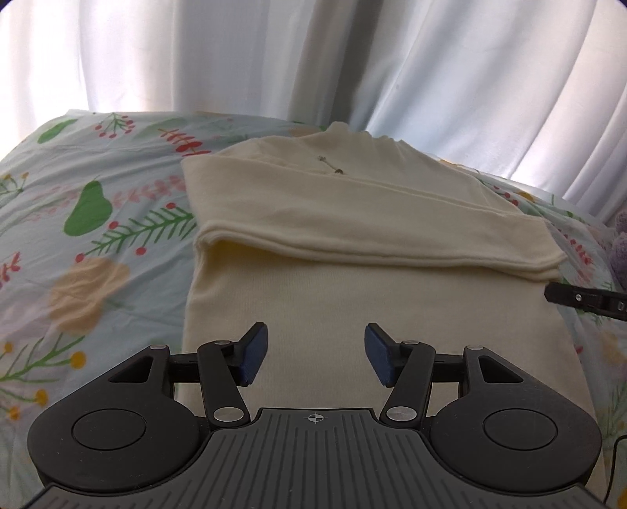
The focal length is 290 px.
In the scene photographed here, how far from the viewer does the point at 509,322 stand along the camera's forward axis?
0.230m

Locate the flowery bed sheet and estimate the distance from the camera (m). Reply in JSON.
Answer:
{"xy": [97, 219], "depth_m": 0.228}

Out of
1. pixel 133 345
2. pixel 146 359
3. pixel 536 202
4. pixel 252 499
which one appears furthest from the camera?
pixel 536 202

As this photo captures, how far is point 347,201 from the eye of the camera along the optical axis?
0.932ft

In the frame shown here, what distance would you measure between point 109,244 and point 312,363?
0.197 meters

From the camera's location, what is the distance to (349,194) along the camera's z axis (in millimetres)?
291

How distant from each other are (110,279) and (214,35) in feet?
1.182

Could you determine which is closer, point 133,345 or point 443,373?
point 443,373

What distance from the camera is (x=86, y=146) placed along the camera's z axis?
293 mm

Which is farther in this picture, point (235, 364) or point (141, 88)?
point (141, 88)

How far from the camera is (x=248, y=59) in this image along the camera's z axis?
0.356 meters

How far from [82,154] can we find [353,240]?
1.209 ft

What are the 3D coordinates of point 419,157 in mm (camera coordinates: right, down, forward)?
(154, -153, 401)

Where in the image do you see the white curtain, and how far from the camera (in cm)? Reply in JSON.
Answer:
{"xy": [235, 58], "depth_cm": 35.1}

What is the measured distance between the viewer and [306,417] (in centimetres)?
6.0

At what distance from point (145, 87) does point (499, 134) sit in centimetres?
64.1

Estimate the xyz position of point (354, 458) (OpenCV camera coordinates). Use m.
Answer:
(0.008, 0.039, 0.047)

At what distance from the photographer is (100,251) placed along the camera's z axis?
0.205 m

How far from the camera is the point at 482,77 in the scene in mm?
366
